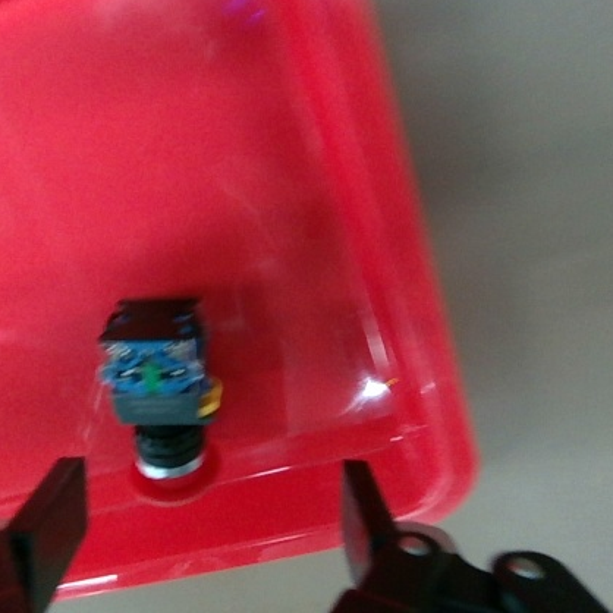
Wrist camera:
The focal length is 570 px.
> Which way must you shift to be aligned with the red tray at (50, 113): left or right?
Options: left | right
left
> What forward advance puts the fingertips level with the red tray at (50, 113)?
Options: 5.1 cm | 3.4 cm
3.4 cm
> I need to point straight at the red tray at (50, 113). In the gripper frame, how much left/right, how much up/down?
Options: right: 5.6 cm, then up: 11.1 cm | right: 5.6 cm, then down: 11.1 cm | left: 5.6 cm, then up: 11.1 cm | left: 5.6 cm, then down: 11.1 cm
left: 5.6 cm, then up: 11.1 cm
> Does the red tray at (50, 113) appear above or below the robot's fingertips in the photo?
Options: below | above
above
